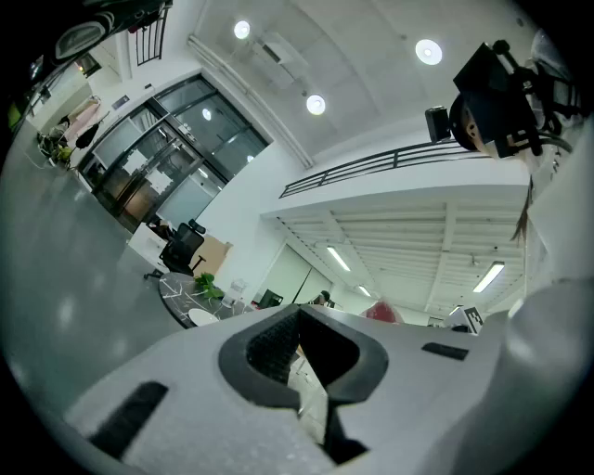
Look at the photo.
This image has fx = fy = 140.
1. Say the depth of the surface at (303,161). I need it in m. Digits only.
4.42
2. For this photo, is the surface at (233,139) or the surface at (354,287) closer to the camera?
surface at (233,139)
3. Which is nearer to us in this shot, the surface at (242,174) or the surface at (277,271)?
surface at (242,174)
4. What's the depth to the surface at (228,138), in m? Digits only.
3.35
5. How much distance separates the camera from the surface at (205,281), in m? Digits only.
0.89
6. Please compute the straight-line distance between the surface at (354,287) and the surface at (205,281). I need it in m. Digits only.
5.98
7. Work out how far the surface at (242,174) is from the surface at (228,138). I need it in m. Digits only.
1.29
